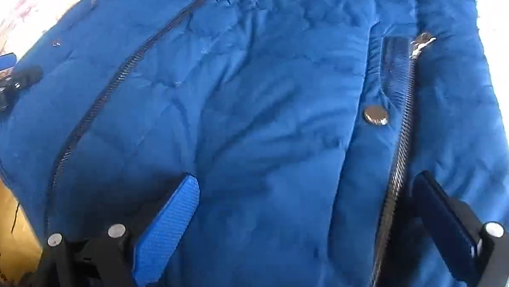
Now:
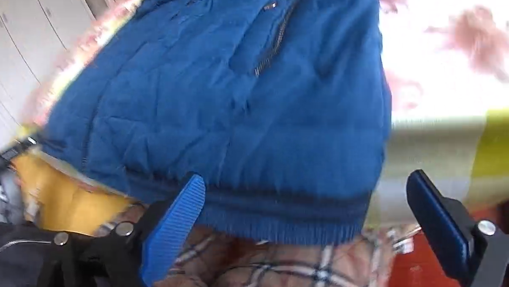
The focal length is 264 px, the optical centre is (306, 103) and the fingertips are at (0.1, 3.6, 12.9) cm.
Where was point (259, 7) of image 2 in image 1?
[352, 104]
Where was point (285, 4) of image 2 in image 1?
[398, 123]
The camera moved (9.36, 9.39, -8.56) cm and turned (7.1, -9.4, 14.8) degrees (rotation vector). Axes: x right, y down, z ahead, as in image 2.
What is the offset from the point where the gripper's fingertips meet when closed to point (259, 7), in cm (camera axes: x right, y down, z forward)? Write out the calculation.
Match in image 1: (352, 104)
Lens distortion: small
Without the rotation = (352, 104) rotated by (-7.1, 9.4, -14.8) degrees = (401, 119)
Parallax in x = 401 - 259 = 142 px
Pixels from centre = 401 - 306 = 95 px
Depth = (focal length · move right - pixels from centre · move ahead) / parallax = (264 · 9.36 - 95 · (-8.56)) / 142 = (2471.04 - (-813.2)) / 142 = 3284.24 / 142 = 23.1 cm
Right of the camera ≈ -4.4 cm
Down from the camera ≈ -8.9 cm
Offset = (right, down, depth) - fingertips = (-4.4, -8.9, 23.1) - (0.1, 3.6, 12.9) = (-4.5, -12.5, 10.2) cm
Between the fingers? no
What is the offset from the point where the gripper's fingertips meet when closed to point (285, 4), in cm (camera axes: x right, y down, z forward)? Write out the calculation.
Match in image 1: (398, 123)
Lens distortion: small
Without the rotation = (398, 123) rotated by (-7.1, 9.4, -14.8) degrees = (458, 126)
Parallax in x = 458 - 285 = 173 px
Pixels from centre = 458 - 306 = 152 px
Depth = (focal length · move right - pixels from centre · move ahead) / parallax = (264 · 9.36 - 152 · (-8.56)) / 173 = (2471.04 - (-1301.12)) / 173 = 3772.16 / 173 = 21.8 cm
Right of the camera ≈ -1.8 cm
Down from the camera ≈ -8.6 cm
Offset = (right, down, depth) - fingertips = (-1.8, -8.6, 21.8) - (0.1, 3.6, 12.9) = (-1.9, -12.2, 8.9) cm
Between the fingers? no
